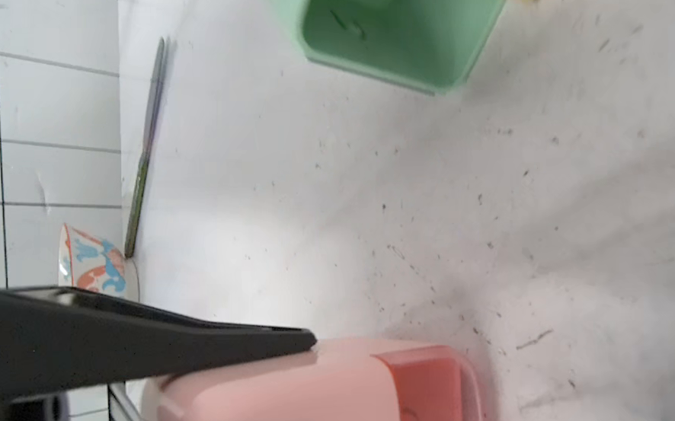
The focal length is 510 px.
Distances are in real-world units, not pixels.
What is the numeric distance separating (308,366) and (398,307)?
0.204 feet

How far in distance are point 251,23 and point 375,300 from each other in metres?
0.172

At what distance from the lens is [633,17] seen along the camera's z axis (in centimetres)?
10.8

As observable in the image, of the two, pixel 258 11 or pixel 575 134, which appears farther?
pixel 258 11

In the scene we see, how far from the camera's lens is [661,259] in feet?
0.326

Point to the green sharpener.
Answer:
[375, 14]

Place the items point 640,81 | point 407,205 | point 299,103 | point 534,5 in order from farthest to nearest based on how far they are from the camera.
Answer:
point 299,103 → point 407,205 → point 534,5 → point 640,81

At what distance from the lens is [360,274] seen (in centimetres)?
20.3

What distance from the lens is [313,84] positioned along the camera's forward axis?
23.9cm

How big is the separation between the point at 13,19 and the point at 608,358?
68.4 centimetres

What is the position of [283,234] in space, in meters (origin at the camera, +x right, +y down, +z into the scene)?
(-0.024, 0.012, 0.263)

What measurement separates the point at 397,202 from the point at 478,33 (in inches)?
2.39

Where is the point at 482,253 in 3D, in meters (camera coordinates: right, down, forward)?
(0.043, 0.012, 0.146)

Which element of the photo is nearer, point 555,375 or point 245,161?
point 555,375

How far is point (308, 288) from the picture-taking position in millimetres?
241

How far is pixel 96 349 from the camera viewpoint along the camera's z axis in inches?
5.28

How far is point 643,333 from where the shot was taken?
10.2 centimetres

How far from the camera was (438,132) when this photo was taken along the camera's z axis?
0.166 metres
